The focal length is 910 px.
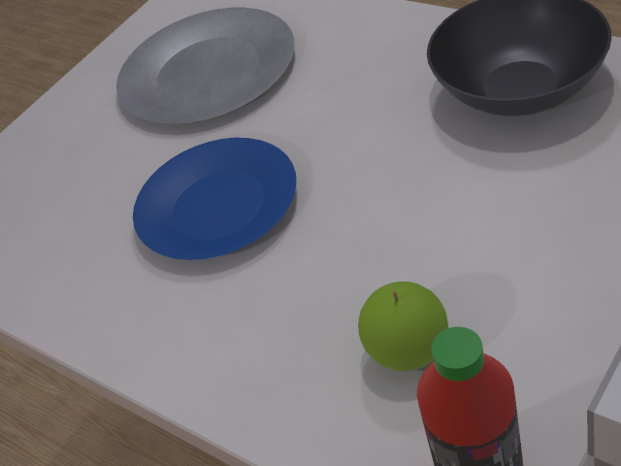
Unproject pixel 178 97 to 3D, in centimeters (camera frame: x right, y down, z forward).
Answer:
(-15.0, -15.3, 103.5)

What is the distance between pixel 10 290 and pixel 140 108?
258 millimetres

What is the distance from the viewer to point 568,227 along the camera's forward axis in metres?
0.783

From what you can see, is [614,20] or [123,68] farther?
[614,20]

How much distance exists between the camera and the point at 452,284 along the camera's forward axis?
76.9cm

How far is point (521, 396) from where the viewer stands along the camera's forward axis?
683 millimetres

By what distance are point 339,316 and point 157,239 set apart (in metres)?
0.204

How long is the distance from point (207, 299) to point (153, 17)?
1.631 ft

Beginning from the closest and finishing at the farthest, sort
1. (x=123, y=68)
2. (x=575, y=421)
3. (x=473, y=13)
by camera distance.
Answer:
(x=575, y=421), (x=473, y=13), (x=123, y=68)

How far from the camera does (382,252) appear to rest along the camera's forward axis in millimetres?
811

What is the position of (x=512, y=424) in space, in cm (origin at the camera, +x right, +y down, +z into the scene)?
(12.7, 12.0, 57.2)

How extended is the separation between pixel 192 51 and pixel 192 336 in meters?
0.427

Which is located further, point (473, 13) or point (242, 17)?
point (242, 17)

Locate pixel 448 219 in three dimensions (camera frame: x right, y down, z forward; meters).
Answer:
(0.124, -0.012, 0.820)

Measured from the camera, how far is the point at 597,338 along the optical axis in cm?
70.2

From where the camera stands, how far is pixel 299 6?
1.113 m

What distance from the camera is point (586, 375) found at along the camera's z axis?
2.241 ft

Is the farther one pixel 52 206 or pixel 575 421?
pixel 52 206

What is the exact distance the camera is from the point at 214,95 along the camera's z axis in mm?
1021

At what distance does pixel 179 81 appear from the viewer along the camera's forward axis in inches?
41.57

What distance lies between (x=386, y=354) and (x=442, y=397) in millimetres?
137

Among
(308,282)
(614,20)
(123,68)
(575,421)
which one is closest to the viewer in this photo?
(575,421)

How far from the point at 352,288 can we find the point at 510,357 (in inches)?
6.01
